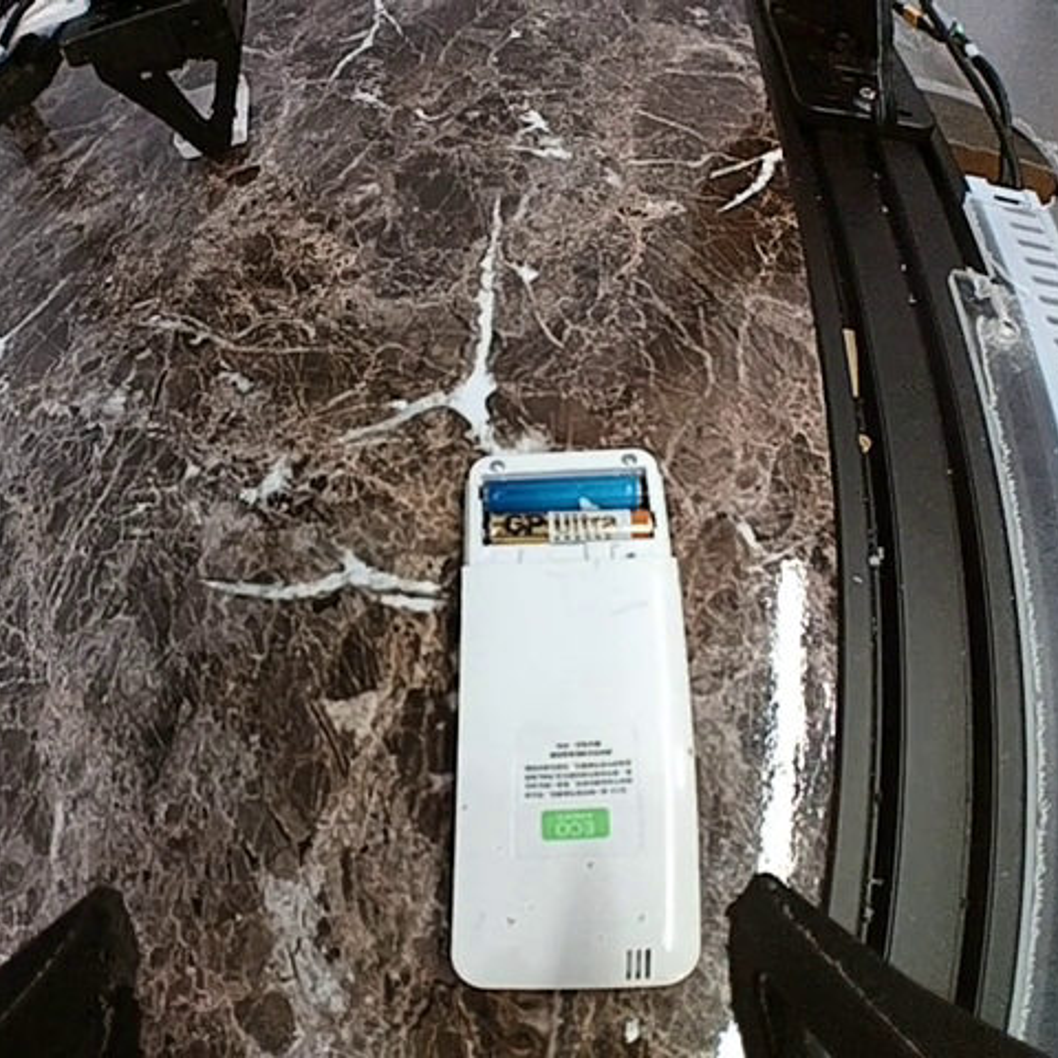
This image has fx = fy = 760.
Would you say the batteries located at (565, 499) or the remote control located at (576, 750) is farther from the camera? The batteries is more distant.
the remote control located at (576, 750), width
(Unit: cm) Just about 5.4cm.
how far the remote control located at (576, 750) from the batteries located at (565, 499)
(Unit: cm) Around 6.6cm.
